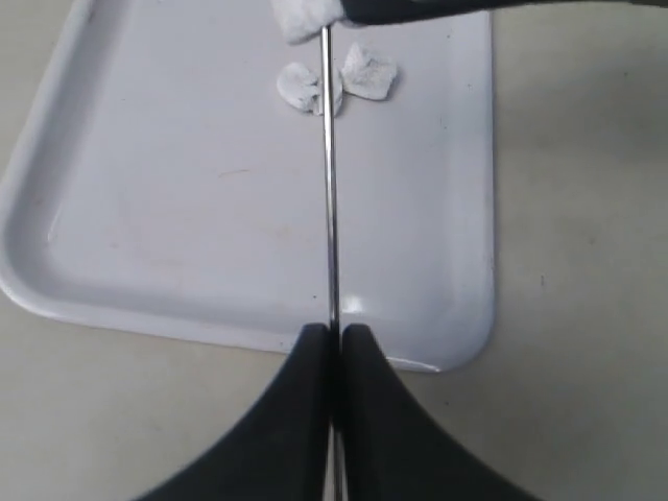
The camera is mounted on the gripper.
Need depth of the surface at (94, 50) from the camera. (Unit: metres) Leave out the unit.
0.211
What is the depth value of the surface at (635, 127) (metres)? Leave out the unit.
0.290
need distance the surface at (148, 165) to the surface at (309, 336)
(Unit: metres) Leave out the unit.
0.125
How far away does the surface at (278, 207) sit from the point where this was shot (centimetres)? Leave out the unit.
21.5
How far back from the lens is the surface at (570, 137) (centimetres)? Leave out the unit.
27.5
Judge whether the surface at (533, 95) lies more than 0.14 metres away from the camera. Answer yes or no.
Yes
